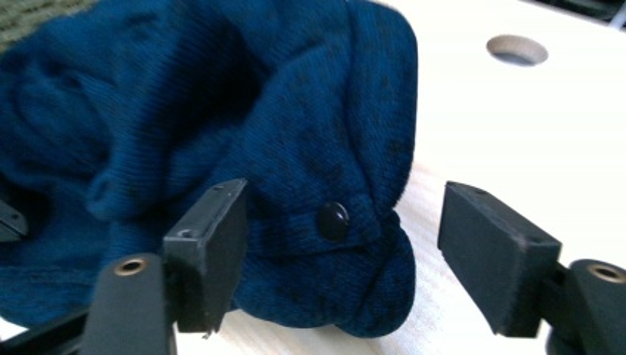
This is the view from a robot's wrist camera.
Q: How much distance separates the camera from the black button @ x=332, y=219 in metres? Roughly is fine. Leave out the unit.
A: 0.12
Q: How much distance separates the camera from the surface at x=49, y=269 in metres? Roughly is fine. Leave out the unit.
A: 0.17
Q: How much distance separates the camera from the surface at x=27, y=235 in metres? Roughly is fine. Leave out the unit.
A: 0.18
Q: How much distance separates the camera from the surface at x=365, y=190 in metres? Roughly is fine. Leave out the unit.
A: 0.12
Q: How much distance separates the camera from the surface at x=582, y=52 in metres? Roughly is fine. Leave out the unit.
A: 0.27
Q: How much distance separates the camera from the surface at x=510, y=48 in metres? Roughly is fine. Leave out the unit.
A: 0.30
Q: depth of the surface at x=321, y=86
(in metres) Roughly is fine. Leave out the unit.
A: 0.12
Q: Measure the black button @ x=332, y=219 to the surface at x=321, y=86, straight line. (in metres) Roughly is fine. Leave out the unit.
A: 0.05
